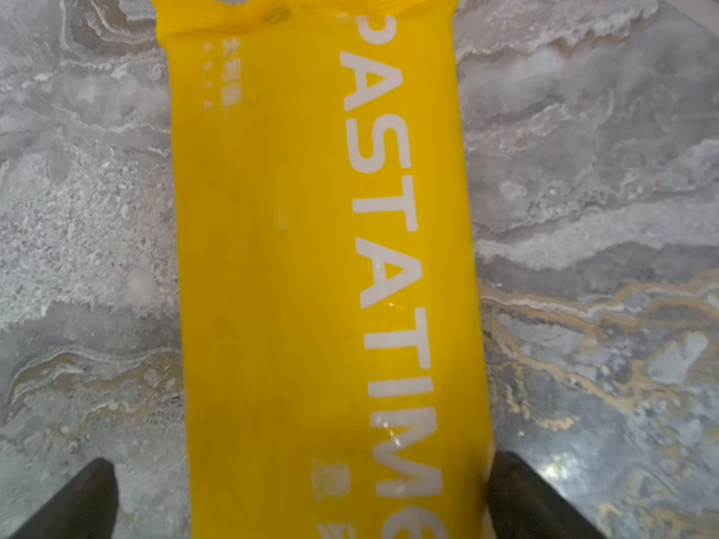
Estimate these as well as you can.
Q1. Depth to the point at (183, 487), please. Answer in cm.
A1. ~12.5 centimetres

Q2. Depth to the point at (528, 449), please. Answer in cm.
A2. ~12.1 centimetres

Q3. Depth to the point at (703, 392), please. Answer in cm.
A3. ~12.0 centimetres

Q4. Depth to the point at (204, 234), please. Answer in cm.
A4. ~10.7 centimetres

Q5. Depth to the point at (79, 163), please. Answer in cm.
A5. ~13.2 centimetres

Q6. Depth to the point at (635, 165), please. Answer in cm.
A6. ~12.4 centimetres

